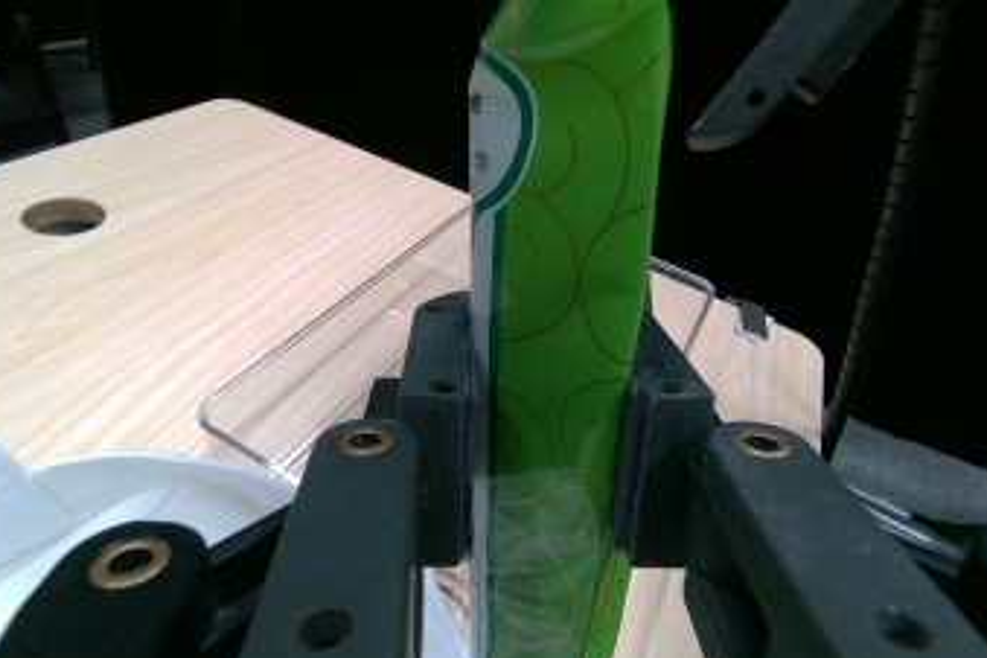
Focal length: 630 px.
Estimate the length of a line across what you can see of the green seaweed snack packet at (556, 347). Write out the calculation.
Actual size ≈ 2.1 cm
Edges: (476, 342), (633, 353)
Size in pixels = sqrt((633 - 476)^2 + (353 - 342)^2) = 157 px
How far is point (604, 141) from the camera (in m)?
0.072
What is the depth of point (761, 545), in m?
0.061
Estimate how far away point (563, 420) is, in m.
0.085
